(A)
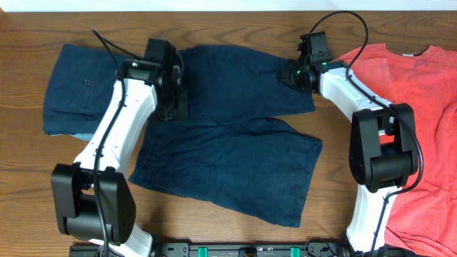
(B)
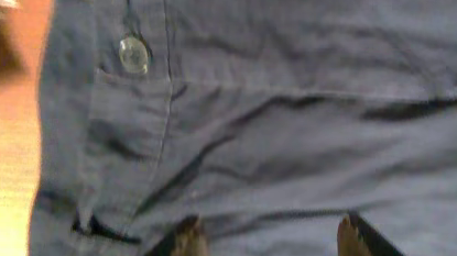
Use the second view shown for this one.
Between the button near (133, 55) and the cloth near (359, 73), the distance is 12 cm.
